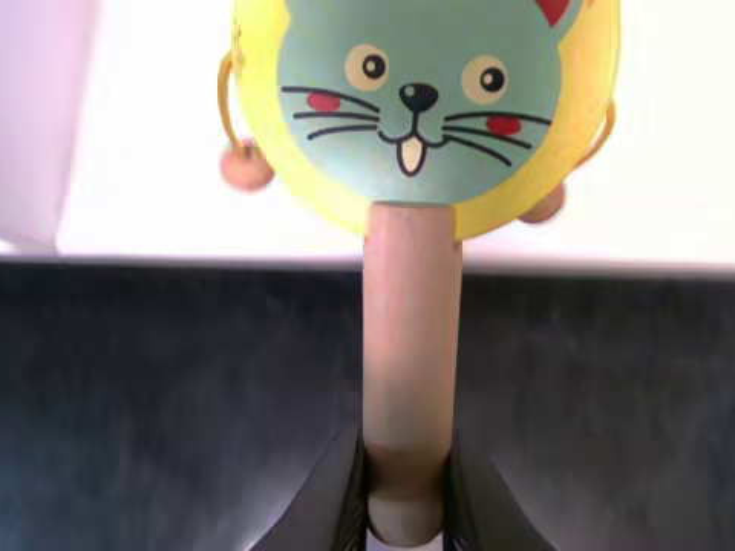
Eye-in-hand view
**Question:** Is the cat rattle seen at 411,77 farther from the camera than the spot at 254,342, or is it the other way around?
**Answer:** spot at 254,342

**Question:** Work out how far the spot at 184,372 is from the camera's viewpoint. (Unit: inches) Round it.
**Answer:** 11

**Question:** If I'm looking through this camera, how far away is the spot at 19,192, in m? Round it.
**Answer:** 0.19

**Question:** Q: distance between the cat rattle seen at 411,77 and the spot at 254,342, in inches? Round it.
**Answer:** 9

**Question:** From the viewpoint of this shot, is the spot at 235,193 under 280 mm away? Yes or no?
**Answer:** Yes.

